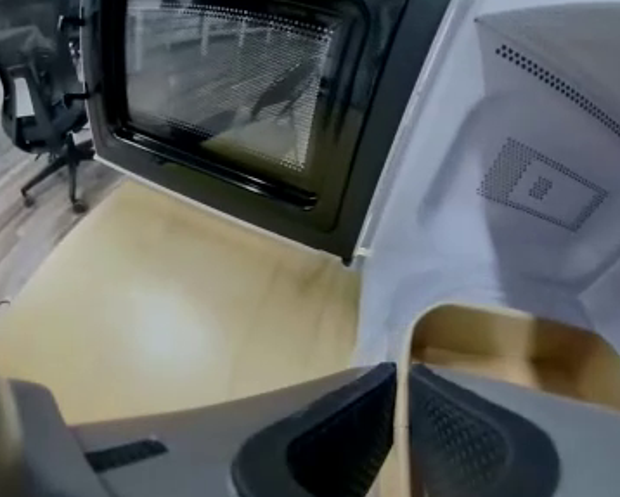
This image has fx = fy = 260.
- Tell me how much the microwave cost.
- Can't tell from the photo
- Is pixel (312, 96) nearer to the point the photo was taken from than pixel (345, 329)?
- Yep.
- Judging from the image, how far is the food container at (537, 352) from pixel (172, 300)?
- Approx. 11.2 in.
- pixel (208, 160) further than 21 in from cam
- Nope.
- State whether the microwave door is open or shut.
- Open
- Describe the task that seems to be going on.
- The gripper seems to be putting a tan container into a microwave or taking it out.
- Quick one: how much further out is pixel (246, 35) than the food container at (537, 352)?
- Approx. 1.7 in.
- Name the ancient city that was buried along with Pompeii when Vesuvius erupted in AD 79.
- Herculaneum
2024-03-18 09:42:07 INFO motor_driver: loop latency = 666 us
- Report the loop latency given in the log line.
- The loop latency is 666 us.
